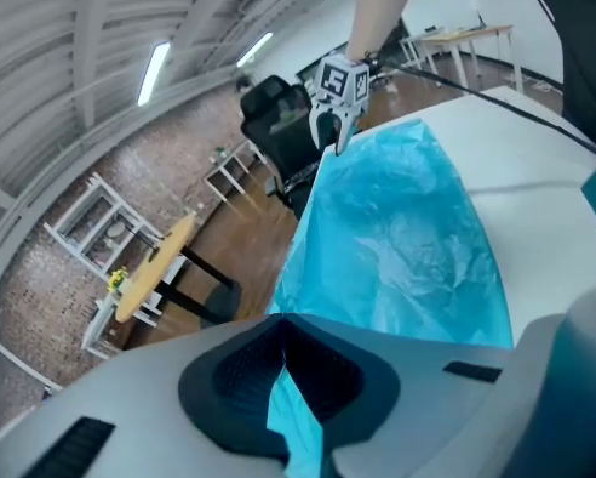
Q: Could you estimate how far the spot at (144,245) is from the camera?
A: The camera is 2.55 m from the spot at (144,245).
Q: Where along the depth axis is the spot at (339,148), counting from the camera?
A: Depth: 0.37 m.
Q: I want to know how far the spot at (384,121) is from the camera.
A: It's 2.14 m away.
Q: The spot at (319,277) and the spot at (233,72): which is further from the camera?
A: the spot at (233,72)
Q: What is the depth value of the spot at (182,66)?
A: Looks like 2.36 m.
Q: how far the spot at (144,245) from the spot at (319,277)
A: My estimate is 3.49 m.
Q: what is distance of the spot at (245,148) to the camera
A: The depth is 4.51 m.
Q: What distance is there between the spot at (339,148) and the spot at (182,66)?
A: Looks like 4.58 m.
